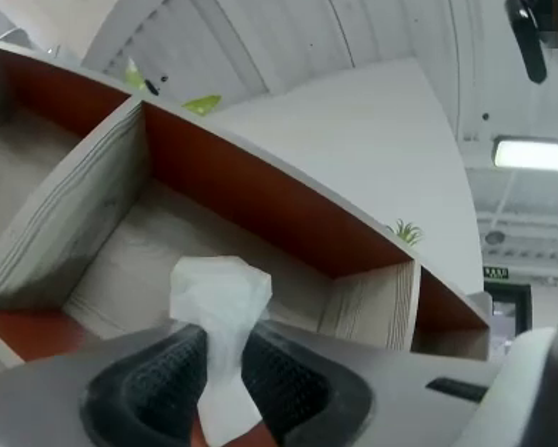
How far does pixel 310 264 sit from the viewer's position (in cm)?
31.0

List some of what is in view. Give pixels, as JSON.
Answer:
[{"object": "pack", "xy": [219, 299]}]

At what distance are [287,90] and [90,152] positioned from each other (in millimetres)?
1695

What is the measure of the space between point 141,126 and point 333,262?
26.7cm

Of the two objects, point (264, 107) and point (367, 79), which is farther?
point (264, 107)

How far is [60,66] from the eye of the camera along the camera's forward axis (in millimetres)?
112

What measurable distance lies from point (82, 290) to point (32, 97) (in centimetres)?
30.6

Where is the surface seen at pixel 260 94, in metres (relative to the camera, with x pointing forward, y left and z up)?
(1.723, 0.115, 1.125)

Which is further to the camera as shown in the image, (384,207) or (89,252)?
(384,207)

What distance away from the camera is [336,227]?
218mm

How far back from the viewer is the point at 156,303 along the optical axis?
0.205m

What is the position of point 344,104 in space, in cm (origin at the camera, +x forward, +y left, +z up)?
(108.5, -37.4, 61.8)

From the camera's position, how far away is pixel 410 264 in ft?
0.710

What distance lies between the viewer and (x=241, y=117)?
5.051 ft

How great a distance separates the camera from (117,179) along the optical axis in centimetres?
16.5

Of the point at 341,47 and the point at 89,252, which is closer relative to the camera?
the point at 89,252

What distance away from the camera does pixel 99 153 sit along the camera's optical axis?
119mm

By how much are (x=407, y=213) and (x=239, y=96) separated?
5.968ft
